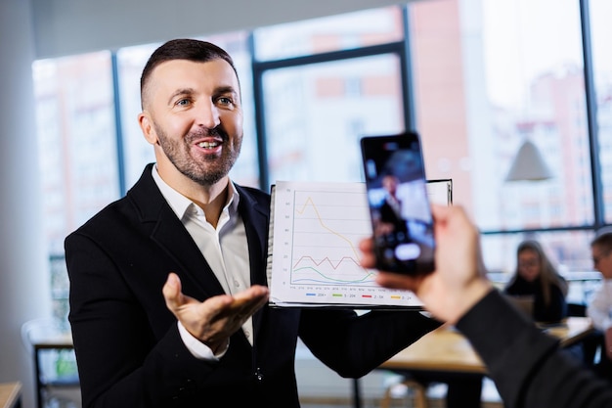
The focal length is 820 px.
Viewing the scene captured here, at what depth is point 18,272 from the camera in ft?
21.4

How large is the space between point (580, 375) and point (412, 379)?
15.5ft

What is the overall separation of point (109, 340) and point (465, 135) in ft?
17.2

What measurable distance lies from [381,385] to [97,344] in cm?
517

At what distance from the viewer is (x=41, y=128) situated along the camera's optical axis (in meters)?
7.68

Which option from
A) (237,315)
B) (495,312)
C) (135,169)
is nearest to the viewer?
(495,312)

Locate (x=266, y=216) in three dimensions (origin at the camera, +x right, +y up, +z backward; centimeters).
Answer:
(-10, -3, -210)

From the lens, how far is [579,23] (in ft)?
20.5

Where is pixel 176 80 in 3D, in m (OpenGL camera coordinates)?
(-0.30, 0.28, -1.87)

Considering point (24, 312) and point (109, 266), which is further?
point (24, 312)

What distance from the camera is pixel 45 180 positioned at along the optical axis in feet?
25.2

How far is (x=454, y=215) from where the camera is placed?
3.36 ft

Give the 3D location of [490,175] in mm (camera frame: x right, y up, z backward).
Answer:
(1467, 226, -6496)

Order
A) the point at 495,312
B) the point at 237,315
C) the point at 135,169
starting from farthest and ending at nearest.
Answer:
the point at 135,169 → the point at 237,315 → the point at 495,312

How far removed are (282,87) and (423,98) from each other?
1262mm

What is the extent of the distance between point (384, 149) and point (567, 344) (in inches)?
155

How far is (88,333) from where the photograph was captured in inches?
65.9

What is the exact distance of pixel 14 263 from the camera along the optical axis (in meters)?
6.48

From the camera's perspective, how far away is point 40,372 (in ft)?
20.2

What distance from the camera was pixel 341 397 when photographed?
6.71 metres

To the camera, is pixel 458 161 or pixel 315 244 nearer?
pixel 315 244

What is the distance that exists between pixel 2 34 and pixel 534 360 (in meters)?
6.47

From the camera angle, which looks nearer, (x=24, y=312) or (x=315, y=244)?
(x=315, y=244)
